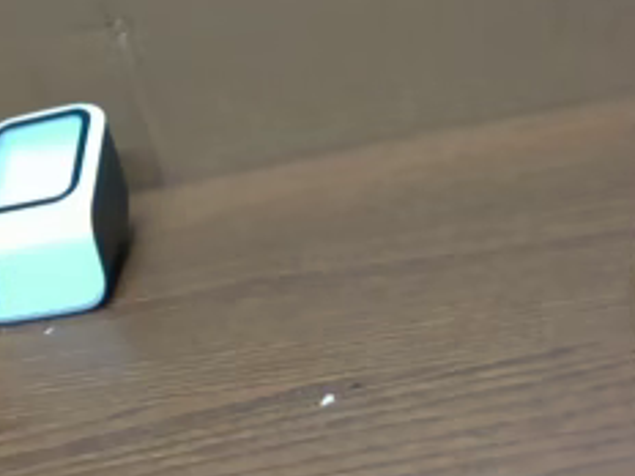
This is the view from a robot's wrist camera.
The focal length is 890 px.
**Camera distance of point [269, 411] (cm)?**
40.1 cm

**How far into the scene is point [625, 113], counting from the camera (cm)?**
58.6 cm

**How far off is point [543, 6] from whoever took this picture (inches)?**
23.1 in

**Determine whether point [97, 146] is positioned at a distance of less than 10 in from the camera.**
nope

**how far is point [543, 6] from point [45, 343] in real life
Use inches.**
14.7 in

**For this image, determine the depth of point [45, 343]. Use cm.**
49.2 cm

